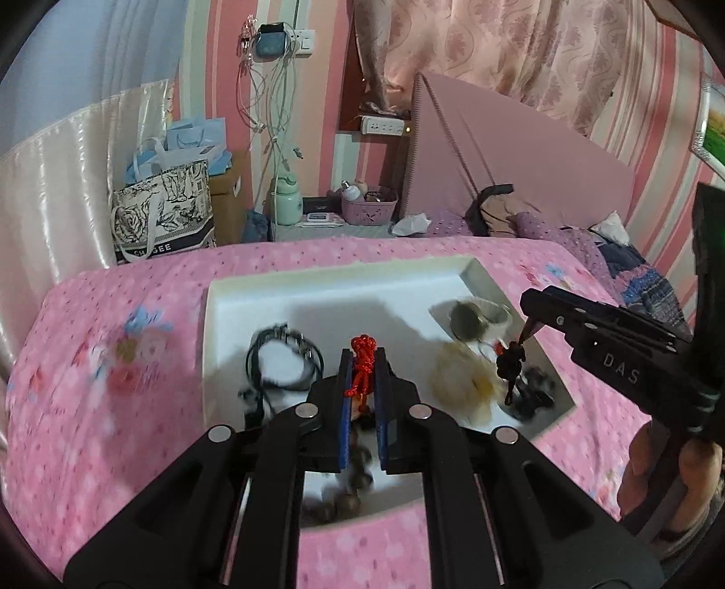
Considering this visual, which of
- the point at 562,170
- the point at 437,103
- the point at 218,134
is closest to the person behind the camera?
the point at 218,134

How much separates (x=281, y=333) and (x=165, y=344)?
129 millimetres

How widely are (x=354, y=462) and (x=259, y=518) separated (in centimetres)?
17.2

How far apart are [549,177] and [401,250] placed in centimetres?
118.0

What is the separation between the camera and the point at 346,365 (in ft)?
0.344

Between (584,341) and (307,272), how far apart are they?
258mm

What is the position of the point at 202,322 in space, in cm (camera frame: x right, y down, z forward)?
(-16.9, 3.5, 26.1)

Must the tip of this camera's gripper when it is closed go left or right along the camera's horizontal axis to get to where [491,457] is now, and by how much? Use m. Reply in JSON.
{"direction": "right", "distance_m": 0.033}

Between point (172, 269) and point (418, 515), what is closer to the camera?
point (418, 515)

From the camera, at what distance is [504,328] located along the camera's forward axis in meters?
0.285

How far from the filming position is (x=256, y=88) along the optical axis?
0.668 m

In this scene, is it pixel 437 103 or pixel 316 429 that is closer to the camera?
pixel 316 429

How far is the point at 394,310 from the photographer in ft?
1.038

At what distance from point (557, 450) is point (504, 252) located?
1.075ft

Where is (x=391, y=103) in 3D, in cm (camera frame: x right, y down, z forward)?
(10.4, -65.6, 82.9)

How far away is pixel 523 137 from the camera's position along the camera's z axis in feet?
2.970

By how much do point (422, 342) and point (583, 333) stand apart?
0.198 m

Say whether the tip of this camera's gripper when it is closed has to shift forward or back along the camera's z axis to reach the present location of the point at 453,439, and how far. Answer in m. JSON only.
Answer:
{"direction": "back", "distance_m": 0.072}

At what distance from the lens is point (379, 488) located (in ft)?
0.589

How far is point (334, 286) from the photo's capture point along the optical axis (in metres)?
0.318

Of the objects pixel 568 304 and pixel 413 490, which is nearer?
pixel 568 304

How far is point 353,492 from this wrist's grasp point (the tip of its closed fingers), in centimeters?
12.1

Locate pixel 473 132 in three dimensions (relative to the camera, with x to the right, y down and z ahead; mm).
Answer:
(401, -565, 842)

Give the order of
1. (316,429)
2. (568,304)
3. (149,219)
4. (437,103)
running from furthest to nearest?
(437,103), (149,219), (568,304), (316,429)

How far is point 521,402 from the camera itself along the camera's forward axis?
0.746 feet

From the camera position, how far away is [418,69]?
0.725 m

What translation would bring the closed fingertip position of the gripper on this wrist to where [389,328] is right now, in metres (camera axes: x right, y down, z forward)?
(0.029, 0.007, 0.166)
